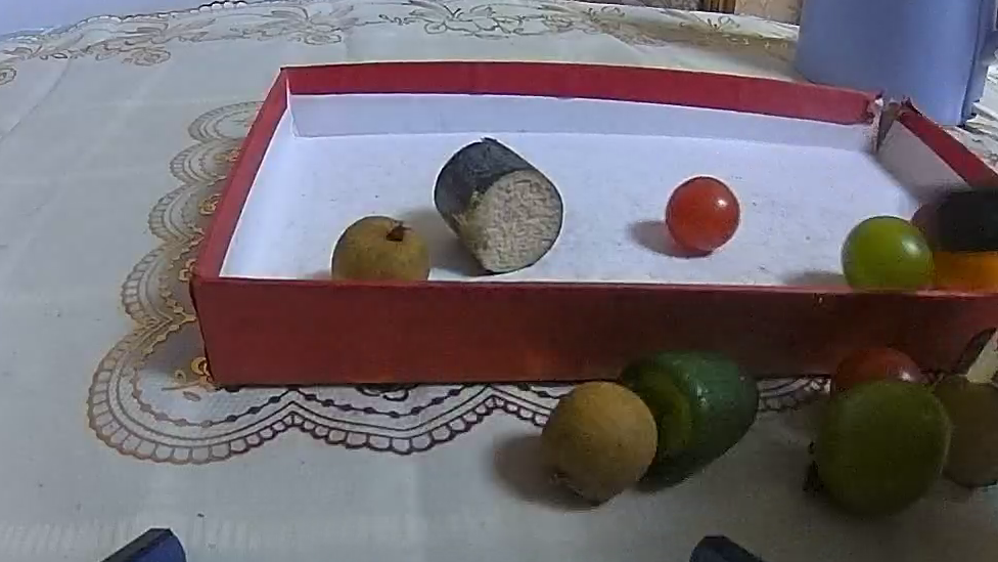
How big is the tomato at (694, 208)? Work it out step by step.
Real size ≈ 2.6 cm
Edges: (678, 186), (723, 245)
Size in the image = √((723 − 678)² + (245 − 186)²) = 74 px
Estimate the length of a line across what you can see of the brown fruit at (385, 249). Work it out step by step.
Real size ≈ 2.6 cm
Edges: (333, 249), (427, 249)
Size in the image = 427 − 333 = 94 px
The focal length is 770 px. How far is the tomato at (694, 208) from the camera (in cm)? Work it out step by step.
Depth = focal length × real size / size in the image = 770 × 2.6 / 74 = 27.1 cm
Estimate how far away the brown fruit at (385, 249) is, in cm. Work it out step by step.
Depth = focal length × real size / size in the image = 770 × 2.6 / 94 = 21.3 cm
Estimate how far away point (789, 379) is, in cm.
20.1
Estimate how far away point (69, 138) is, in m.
0.350
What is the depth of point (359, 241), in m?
0.207
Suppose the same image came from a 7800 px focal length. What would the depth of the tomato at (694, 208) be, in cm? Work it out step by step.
Depth = focal length × real size / size in the image = 7800 × 2.6 / 74 = 274.1 cm
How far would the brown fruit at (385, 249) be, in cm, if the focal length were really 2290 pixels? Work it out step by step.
Depth = focal length × real size / size in the image = 2290 × 2.6 / 94 = 63.3 cm
